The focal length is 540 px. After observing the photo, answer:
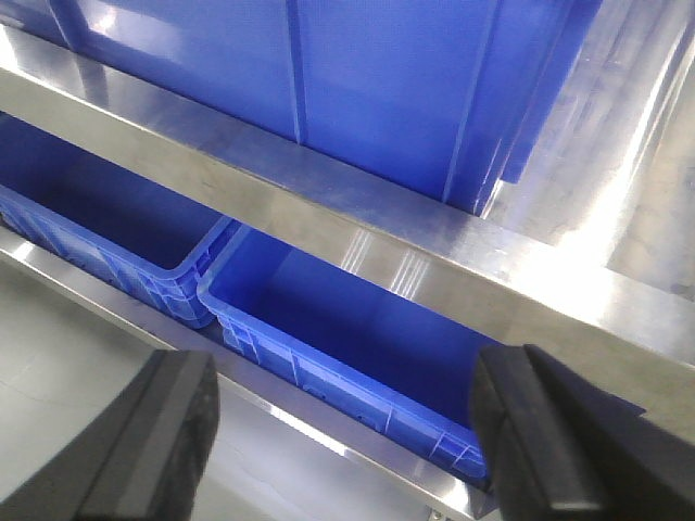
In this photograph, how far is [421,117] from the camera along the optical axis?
286 mm

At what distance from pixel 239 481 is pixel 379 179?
89.6 cm

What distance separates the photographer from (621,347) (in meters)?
0.268

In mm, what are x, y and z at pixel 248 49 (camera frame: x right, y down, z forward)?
(-57, -112, 313)

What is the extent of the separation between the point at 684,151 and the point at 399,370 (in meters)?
0.479

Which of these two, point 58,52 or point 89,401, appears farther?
point 89,401

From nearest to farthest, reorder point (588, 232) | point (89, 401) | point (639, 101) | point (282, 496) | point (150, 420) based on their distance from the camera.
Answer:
point (150, 420) < point (588, 232) < point (639, 101) < point (282, 496) < point (89, 401)

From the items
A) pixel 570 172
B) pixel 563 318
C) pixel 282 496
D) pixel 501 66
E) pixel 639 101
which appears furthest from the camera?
pixel 282 496

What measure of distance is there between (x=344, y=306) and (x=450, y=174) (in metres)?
0.541

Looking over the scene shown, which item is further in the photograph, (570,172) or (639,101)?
(639,101)

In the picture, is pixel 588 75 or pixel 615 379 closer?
pixel 615 379

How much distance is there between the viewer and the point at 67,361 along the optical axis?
1.197 m

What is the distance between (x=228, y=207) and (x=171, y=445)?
0.297 m

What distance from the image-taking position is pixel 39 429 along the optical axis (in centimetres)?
111.4

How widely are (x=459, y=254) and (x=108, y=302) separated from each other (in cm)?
69.8

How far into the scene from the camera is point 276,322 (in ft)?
2.639

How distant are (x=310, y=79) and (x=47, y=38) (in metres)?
0.243

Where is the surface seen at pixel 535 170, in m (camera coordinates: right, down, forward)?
(0.128, -0.048, 0.364)

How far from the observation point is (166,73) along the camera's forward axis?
14.57 inches

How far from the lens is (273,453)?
3.497 ft

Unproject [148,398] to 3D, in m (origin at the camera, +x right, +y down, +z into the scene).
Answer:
(-0.035, 0.027, 0.095)

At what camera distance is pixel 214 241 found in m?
0.728

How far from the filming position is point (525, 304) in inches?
11.14
